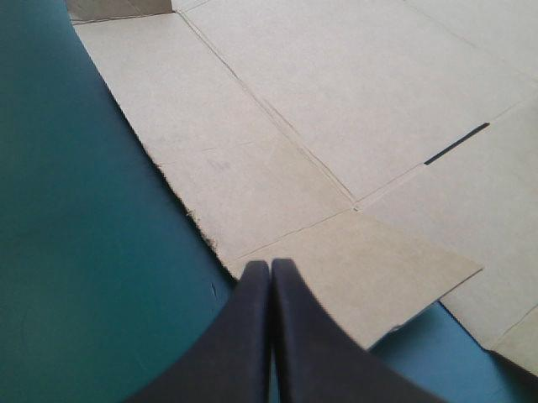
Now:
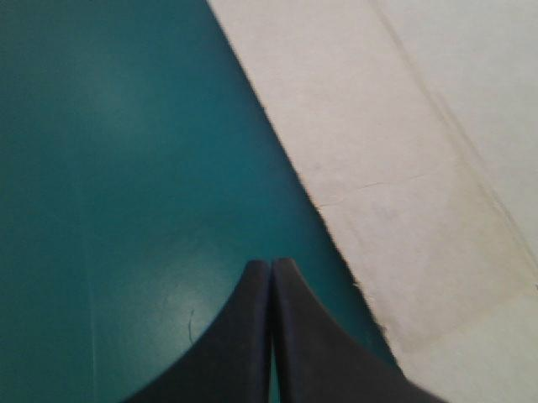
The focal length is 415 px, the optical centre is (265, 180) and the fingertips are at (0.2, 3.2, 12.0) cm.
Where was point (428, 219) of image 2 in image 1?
[255, 167]
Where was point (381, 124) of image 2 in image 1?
[216, 112]
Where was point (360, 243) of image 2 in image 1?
[194, 185]
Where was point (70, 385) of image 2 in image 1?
out of view
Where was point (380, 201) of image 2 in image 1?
[214, 158]
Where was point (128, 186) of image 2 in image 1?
out of view
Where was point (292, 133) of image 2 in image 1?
[141, 120]
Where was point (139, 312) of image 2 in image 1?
out of view
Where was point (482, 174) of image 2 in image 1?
[300, 141]
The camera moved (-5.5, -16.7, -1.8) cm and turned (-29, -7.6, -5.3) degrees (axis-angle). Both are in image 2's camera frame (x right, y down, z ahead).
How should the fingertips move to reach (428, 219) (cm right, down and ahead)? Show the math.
Match in image 1: (255, 167)
Lens distortion: small
With the camera's turn undone = (255, 167) rotated by (29, 7.6, 5.3) degrees = (327, -66)
Parallax in y = -66 − 219 = -285 px
Pixels from centre = -66 − 180 = -246 px
Depth = (focal length × move down − pixels from centre × move ahead) ÷ parallax = (415 × (-16.7) − (-246) × (-1.8)) ÷ (-285) = (-6930.5 − 442.8) ÷ (-285) = -7373.3 ÷ (-285) = 25.9 cm
Right of the camera = (x − centre x) × depth ÷ focal length = (428 − 265) × 25.9 ÷ 415 = 10.2 cm
Down from the camera = (y − centre y) × depth ÷ focal length = (219 − 180) × 25.9 ÷ 415 = 2.4 cm
Offset = (right, down, depth) − fingertips = (10.2, 2.4, 25.9) − (0.2, 3.2, 12.0) = (10.0, -0.8, 13.9) cm
Between the fingers? no
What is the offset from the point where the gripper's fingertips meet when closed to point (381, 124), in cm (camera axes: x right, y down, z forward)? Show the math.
Match in image 1: (216, 112)
Lens distortion: small
With the camera's turn undone = (216, 112) rotated by (29, 7.6, 5.3) degrees = (287, -149)
Parallax in y = -149 − 124 = -273 px
Pixels from centre = -149 − 180 = -329 px
Depth = (focal length × move down − pixels from centre × move ahead) ÷ parallax = (415 × (-16.7) − (-329) × (-1.8)) ÷ (-273) = (-6930.5 − 592.2) ÷ (-273) = -7522.7 ÷ (-273) = 27.6 cm
Right of the camera = (x − centre x) × depth ÷ focal length = (381 − 265) × 27.6 ÷ 415 = 7.7 cm
Down from the camera = (y − centre y) × depth ÷ focal length = (124 − 180) × 27.6 ÷ 415 = -3.7 cm
Offset = (right, down, depth) − fingertips = (7.7, -3.7, 27.6) − (0.2, 3.2, 12.0) = (7.5, -6.9, 15.6) cm
Between the fingers? no
